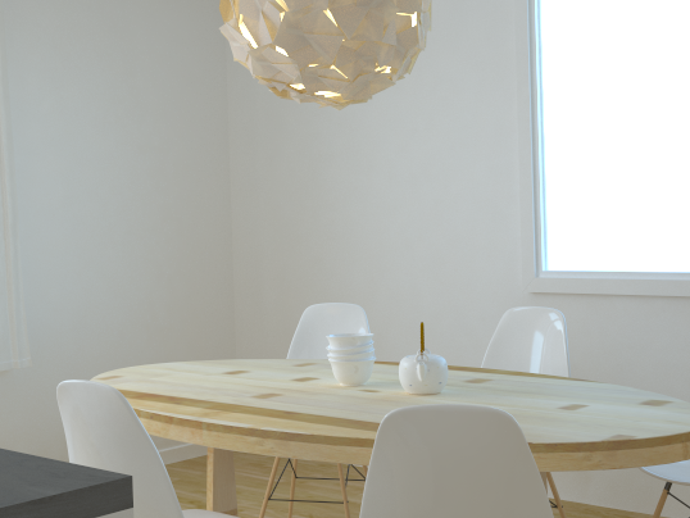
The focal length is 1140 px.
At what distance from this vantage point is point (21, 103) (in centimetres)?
522

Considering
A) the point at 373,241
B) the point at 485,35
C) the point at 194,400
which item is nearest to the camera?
the point at 194,400

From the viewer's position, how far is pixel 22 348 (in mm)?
5133

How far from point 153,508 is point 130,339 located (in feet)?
10.4

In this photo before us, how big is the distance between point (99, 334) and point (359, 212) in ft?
4.62

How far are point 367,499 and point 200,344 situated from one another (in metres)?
3.87

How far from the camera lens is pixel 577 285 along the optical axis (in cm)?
477

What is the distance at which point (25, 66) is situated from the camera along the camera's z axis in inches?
206

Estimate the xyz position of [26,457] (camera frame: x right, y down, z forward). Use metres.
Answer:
(-0.44, 0.27, 1.55)

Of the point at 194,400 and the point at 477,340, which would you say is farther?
the point at 477,340

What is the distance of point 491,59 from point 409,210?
82 cm

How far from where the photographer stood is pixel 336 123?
5.67 m

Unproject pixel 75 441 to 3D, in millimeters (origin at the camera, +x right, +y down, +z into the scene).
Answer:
(-645, 436, 2719)

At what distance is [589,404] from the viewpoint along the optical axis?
10.2ft

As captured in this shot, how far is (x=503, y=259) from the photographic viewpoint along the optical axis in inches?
199

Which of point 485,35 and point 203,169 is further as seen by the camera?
point 203,169

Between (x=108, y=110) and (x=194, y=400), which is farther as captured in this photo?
(x=108, y=110)

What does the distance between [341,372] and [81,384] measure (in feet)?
3.58

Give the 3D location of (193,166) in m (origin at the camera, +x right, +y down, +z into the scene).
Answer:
(-0.81, -0.49, 6.00)

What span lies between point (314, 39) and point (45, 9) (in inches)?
103

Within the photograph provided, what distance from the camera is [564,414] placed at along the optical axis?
2.97 meters

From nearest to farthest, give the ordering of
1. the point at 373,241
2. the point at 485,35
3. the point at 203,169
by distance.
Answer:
the point at 485,35, the point at 373,241, the point at 203,169

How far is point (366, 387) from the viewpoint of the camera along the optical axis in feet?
11.5
